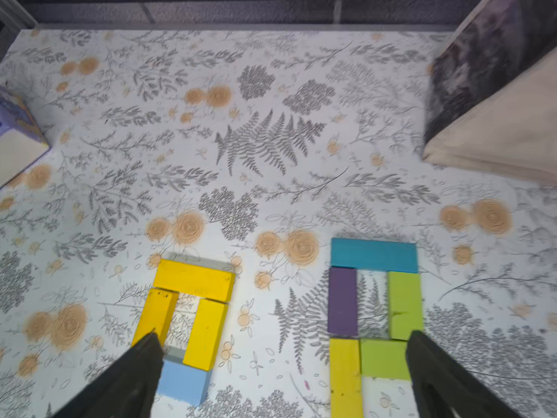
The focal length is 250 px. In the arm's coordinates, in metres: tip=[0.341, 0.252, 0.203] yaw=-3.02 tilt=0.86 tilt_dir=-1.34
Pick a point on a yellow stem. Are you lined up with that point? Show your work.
Yellow stem: pixel (345, 381)
Spot straight below the gripper: (303, 325)
Gap right in the image ~ 0.039 m
Gap up in the image ~ -0.044 m
Image right, in the arm's axes = (cos(yaw), sin(yaw)) = (cos(-3.02), sin(-3.02)) = (-0.993, -0.121)
Image up, in the arm's axes = (-sin(yaw), cos(yaw)) = (0.121, -0.993)
Move = gap right * image right + gap up * image up = 0.039 * (-0.993, -0.121) + (-0.044) * (0.121, -0.993) = (-0.044, 0.039) m
Goal = tip + move = (0.341, 0.252) + (-0.044, 0.039) = (0.297, 0.291) m
Length of the move = sqrt((-0.044)**2 + 0.039**2) = 0.059 m
Lined up (within 0.02 m)? 0.059 >= 0.02, so no
